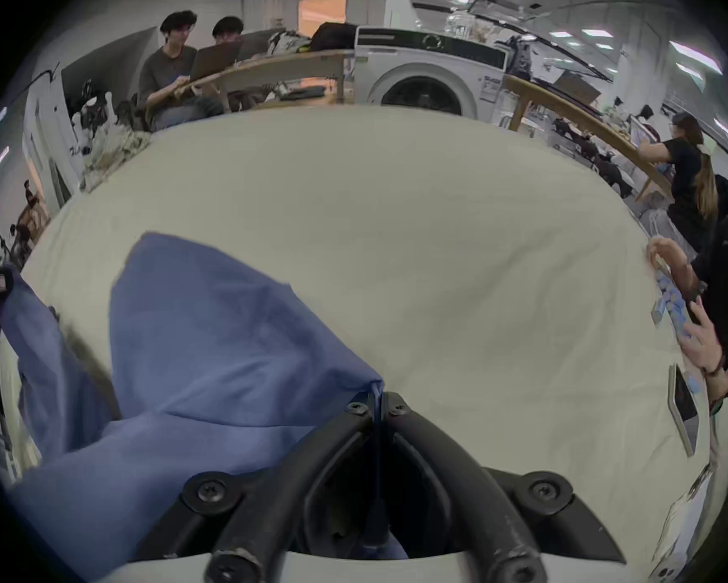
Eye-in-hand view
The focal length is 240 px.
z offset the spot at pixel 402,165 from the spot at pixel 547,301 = 11.4 cm
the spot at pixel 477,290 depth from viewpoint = 16.3 cm
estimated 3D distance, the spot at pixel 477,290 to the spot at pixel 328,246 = 12.0 cm
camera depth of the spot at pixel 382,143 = 31.9 cm
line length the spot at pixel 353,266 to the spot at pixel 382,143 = 25.7 cm
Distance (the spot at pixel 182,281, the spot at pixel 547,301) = 28.4 cm
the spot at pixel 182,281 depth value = 14.0 cm
